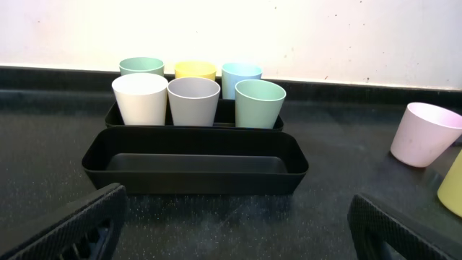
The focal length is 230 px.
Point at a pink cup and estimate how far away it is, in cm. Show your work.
Location: (426, 133)
Endpoints: (416, 166), (439, 107)
Apparent size = √((439 - 416)² + (166 - 107)²) = 63 px
True size ≈ 10.3 cm
Depth = focal length × true size / apparent size = 230 × 10.3 / 63 = 37.6 cm
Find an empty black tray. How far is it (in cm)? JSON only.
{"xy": [193, 162], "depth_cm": 34.1}
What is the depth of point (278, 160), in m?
0.363
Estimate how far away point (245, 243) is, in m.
0.246
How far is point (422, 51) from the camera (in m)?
0.553
